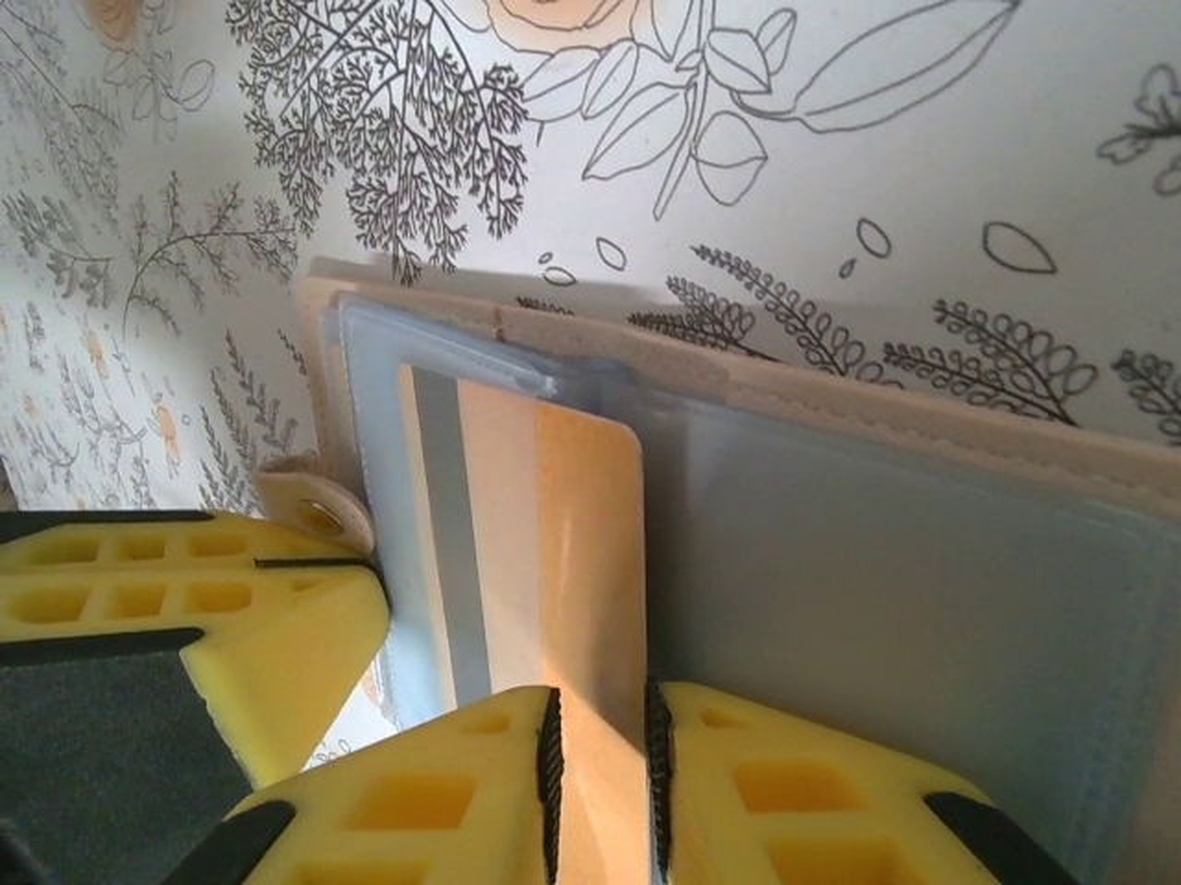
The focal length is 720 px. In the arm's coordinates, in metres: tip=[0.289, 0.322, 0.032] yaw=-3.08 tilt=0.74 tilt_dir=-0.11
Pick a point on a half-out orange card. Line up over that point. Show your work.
Half-out orange card: pixel (556, 555)
Going straight down, the gripper lands at: (633, 694)
Gap right in the picture: about -0.014 m
Gap up in the picture: about 0.016 m
Picture right, in the arm's axes = (cos(yaw), sin(yaw)) = (cos(-3.08), sin(-3.08)) = (-0.998, -0.062)
Picture up, in the arm's axes = (-sin(yaw), cos(yaw)) = (0.062, -0.998)
Move = gap right * picture right + gap up * picture up = -0.014 * (-0.998, -0.062) + 0.016 * (0.062, -0.998) = (0.015, -0.015) m
Target = tip + move = (0.289, 0.322) + (0.015, -0.015) = (0.304, 0.307) m
Distance to move = sqrt(0.015^2 + (-0.015)^2) = 0.021 m
Lined up already (within 0.02 m)? 0.021 >= 0.02, so no
